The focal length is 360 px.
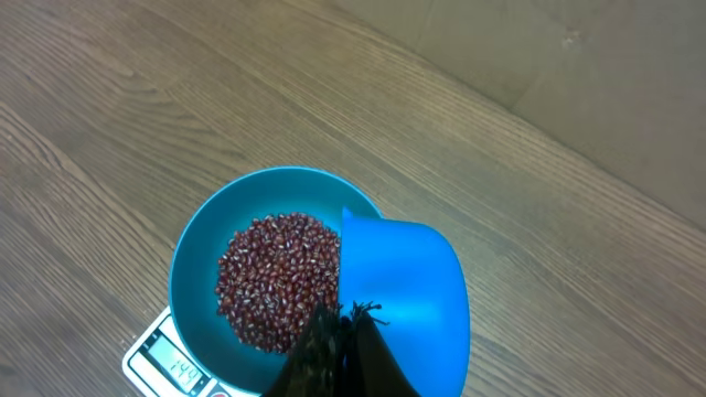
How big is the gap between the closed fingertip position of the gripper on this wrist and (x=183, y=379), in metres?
0.283

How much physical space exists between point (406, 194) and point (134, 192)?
0.972ft

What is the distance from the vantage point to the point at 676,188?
39.2 centimetres

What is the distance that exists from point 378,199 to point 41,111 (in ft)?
1.323

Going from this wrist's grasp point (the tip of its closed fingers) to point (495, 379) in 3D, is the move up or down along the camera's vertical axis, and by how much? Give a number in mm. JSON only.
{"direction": "down", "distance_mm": 138}

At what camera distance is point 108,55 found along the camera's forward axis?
448 millimetres

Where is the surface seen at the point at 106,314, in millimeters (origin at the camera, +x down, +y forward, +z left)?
(112, 335, 230)

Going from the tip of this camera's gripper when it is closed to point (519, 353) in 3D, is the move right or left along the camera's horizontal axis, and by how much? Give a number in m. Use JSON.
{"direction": "right", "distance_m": 0.165}

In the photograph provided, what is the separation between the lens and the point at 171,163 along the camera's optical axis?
398 millimetres

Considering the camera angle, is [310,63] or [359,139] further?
[310,63]

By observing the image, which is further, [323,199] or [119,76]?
[119,76]

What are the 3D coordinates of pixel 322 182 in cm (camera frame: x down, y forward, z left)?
(-1.2, 29.8, 2.3)

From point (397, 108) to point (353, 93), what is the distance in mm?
59

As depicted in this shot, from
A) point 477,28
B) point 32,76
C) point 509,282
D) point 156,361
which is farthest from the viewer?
point 32,76

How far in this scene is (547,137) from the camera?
0.442 metres

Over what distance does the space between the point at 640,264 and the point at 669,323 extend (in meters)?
0.062

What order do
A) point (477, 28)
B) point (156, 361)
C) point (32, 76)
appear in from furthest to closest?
point (32, 76), point (477, 28), point (156, 361)

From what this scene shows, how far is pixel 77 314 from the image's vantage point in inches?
13.13

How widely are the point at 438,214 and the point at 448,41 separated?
8.44 inches

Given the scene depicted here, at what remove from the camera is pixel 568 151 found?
17.18 inches

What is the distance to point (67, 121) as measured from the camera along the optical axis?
409 mm

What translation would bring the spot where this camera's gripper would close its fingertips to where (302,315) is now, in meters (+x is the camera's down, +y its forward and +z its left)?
(0.062, 0.197, 0.038)

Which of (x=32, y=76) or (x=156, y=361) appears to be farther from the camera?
(x=32, y=76)

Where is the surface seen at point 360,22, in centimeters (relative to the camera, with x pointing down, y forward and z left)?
(-24.2, 49.5, -1.4)

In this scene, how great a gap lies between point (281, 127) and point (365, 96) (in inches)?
4.42

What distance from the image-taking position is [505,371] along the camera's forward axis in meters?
0.338

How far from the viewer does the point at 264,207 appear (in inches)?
12.70
